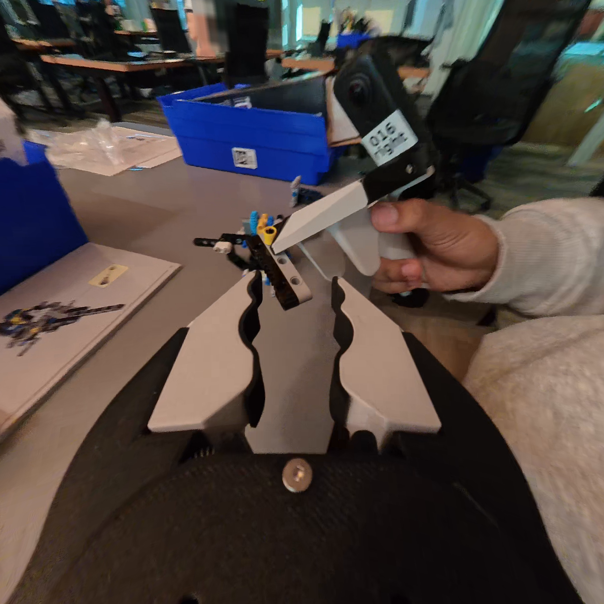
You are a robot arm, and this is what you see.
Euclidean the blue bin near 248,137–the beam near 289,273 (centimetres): 38.3
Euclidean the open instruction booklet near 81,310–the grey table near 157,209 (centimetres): 20.0
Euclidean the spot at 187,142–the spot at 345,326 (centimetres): 51.2
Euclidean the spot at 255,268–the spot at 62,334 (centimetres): 17.2
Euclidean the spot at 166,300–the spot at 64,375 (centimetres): 9.3
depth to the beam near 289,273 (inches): 5.5
